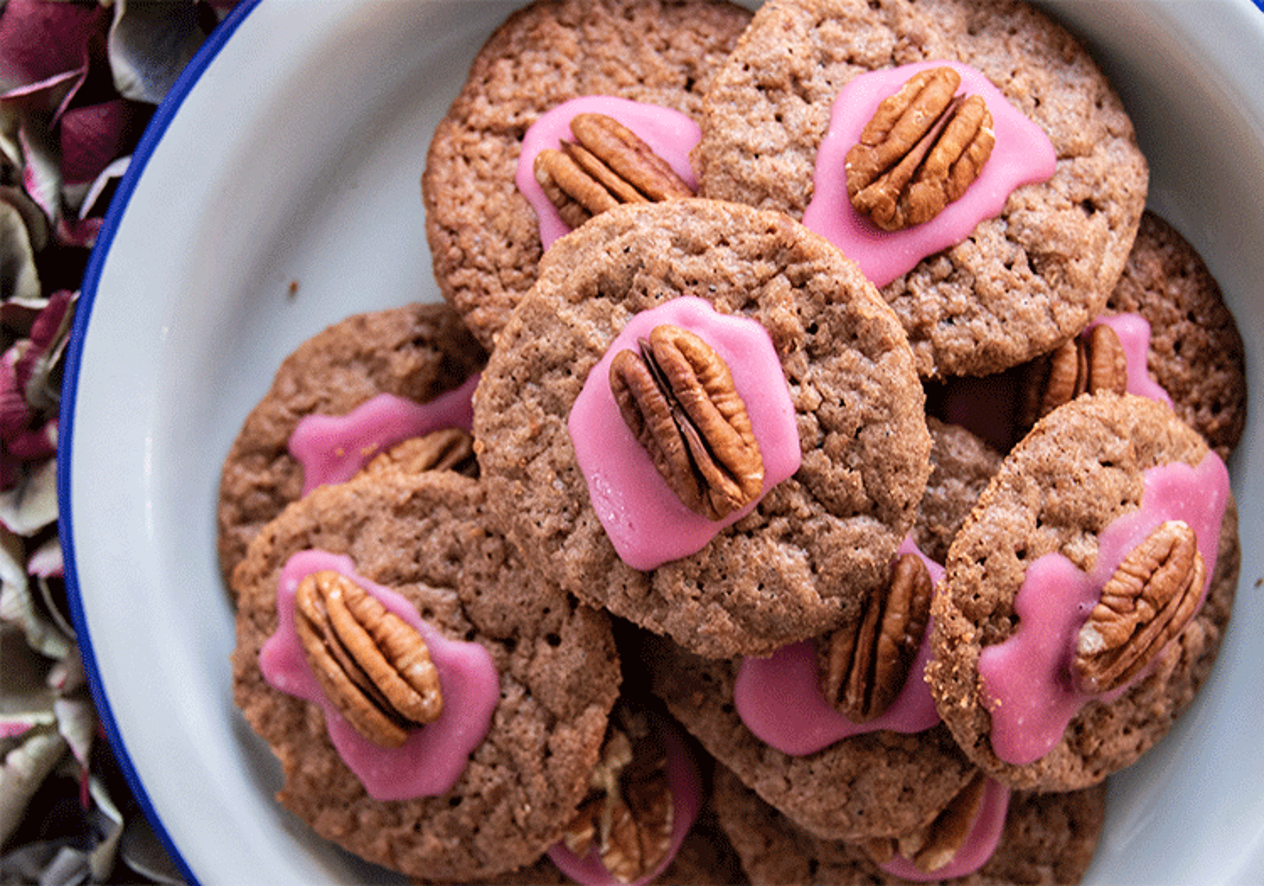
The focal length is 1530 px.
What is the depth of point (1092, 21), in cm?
26.8
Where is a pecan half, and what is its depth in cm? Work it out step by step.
Location: (690, 420)
Edge pixels: (644, 341), (739, 509)
Apparent size = √((739 - 644)² + (509 - 341)²) = 193 px
Real size ≈ 2.9 cm
Depth = focal length × real size / apparent size = 1530 × 2.9 / 193 = 23.0 cm
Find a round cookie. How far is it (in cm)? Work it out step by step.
Location: (828, 415)
Edge pixels: (548, 253), (872, 583)
Apparent size = √((872 - 548)² + (583 - 253)²) = 462 px
Real size ≈ 7.2 cm
Depth = focal length × real size / apparent size = 1530 × 7.2 / 462 = 23.8 cm
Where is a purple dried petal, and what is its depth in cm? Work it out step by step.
Location: (46, 352)
Edge pixels: (34, 410), (61, 290)
Apparent size = √((61 - 34)² + (410 - 290)²) = 123 px
Real size ≈ 2.3 cm
Depth = focal length × real size / apparent size = 1530 × 2.3 / 123 = 28.6 cm
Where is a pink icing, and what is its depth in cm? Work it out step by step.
Location: (1067, 605)
Edge pixels: (993, 750), (1209, 453)
Apparent size = √((1209 - 993)² + (750 - 453)²) = 367 px
Real size ≈ 5.8 cm
Depth = focal length × real size / apparent size = 1530 × 5.8 / 367 = 24.2 cm
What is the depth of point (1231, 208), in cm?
27.5
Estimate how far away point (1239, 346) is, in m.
0.277
